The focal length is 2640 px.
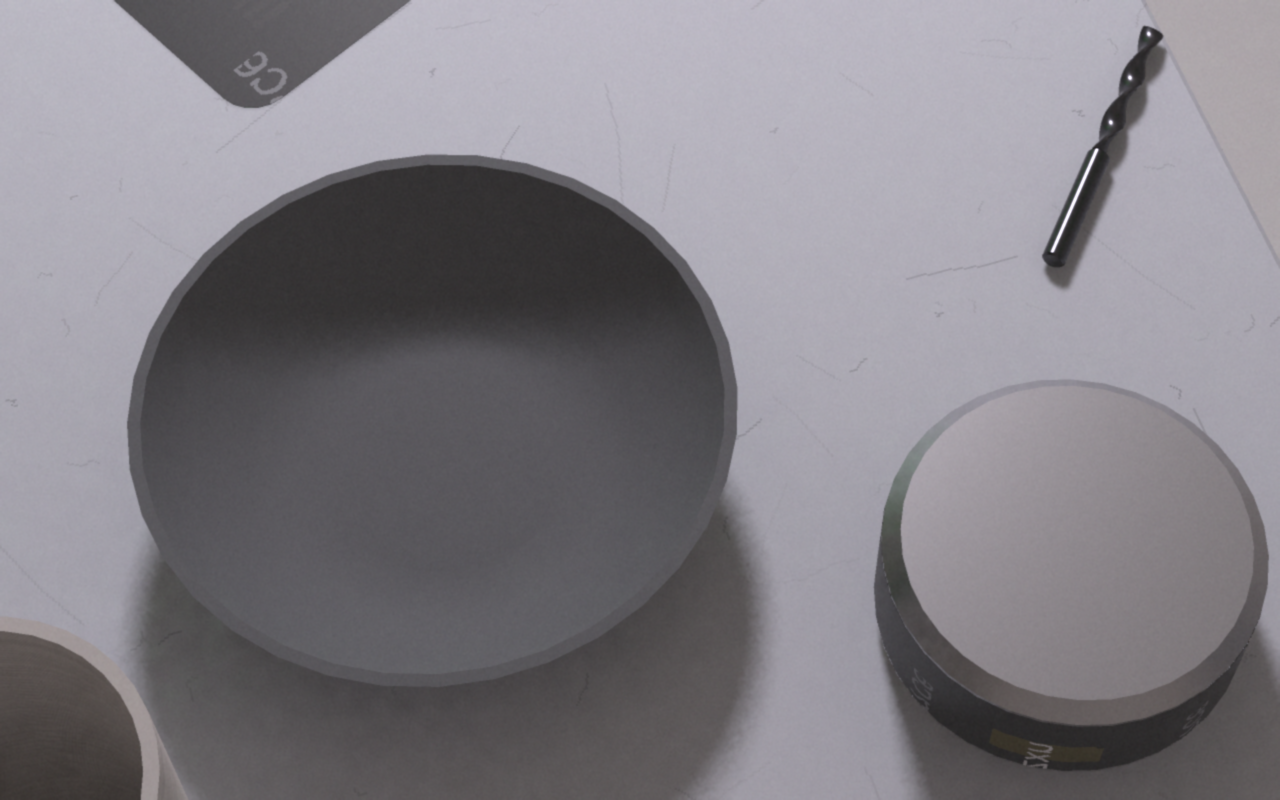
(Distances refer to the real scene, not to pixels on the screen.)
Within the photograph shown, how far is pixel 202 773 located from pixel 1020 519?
0.191m

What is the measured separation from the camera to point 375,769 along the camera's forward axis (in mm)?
591

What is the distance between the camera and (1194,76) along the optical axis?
4.850ft

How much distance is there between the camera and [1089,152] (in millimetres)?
664

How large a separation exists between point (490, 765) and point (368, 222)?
137 mm

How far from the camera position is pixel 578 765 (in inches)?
23.25

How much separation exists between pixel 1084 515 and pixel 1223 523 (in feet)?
0.100

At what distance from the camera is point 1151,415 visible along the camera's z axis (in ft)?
1.943

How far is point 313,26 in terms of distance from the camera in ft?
2.277

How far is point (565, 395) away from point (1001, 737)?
135mm

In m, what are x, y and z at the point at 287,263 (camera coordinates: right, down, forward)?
(-0.085, -0.033, 0.634)

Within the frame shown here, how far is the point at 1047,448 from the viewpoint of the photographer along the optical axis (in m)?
0.589

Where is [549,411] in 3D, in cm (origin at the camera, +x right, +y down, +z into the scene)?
(-2.2, 0.3, 63.1)

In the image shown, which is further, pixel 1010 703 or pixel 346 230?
pixel 346 230

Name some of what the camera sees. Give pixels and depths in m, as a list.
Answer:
- bowl (432, 420): 0.630 m

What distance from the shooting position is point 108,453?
632 mm

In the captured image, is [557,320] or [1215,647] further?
[557,320]
